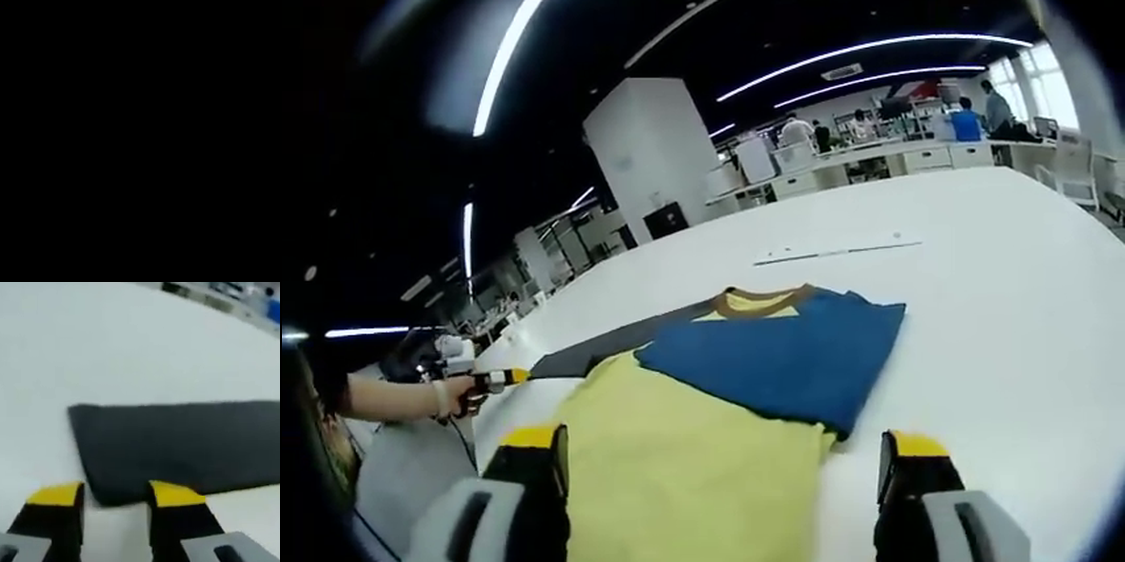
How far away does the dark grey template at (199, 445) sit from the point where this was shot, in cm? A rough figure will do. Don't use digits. nineteen centimetres
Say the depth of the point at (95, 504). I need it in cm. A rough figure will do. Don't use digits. thirteen centimetres
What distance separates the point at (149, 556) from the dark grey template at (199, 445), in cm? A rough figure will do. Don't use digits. eleven centimetres
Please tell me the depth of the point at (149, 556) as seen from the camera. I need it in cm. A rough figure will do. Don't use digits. eleven centimetres
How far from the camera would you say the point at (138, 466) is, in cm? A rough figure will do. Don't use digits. sixteen centimetres
